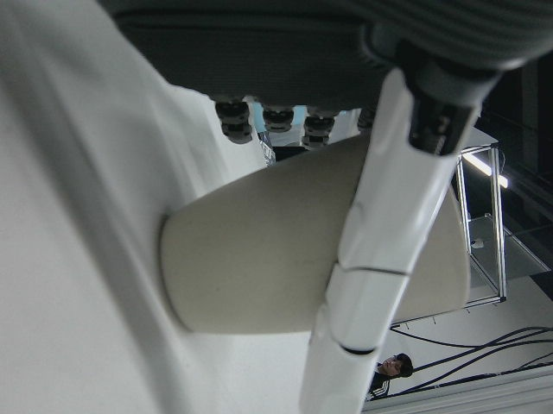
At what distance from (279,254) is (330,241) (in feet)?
0.060

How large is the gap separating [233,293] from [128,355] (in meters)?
0.040

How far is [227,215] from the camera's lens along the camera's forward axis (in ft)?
0.486

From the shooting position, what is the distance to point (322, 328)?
4.85 inches

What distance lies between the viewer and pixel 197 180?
23.0 cm

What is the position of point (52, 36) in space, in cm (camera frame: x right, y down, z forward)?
(-7.0, -5.3, 12.4)

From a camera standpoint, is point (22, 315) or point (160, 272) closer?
point (22, 315)

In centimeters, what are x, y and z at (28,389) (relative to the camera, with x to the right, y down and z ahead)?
(-5.2, 3.8, 8.2)

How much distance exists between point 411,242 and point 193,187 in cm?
15.1

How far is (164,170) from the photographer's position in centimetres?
18.5

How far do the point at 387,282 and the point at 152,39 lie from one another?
0.081m

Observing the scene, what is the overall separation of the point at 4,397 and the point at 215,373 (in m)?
0.115

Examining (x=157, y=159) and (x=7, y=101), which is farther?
(x=157, y=159)

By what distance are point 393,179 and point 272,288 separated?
7.0 centimetres

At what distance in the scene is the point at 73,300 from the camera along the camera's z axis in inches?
4.05

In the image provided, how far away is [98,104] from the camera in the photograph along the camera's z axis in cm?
14.0

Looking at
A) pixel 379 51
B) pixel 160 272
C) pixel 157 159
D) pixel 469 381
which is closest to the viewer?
pixel 379 51

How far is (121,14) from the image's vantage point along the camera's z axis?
0.083 metres

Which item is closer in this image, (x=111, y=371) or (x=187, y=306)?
(x=111, y=371)

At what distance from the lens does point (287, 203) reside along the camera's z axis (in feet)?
0.465

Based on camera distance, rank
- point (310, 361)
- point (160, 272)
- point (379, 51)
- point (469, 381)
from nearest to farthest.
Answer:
point (379, 51), point (310, 361), point (160, 272), point (469, 381)

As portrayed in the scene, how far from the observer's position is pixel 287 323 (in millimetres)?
150

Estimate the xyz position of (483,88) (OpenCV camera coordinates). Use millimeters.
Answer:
(41, -24, 80)
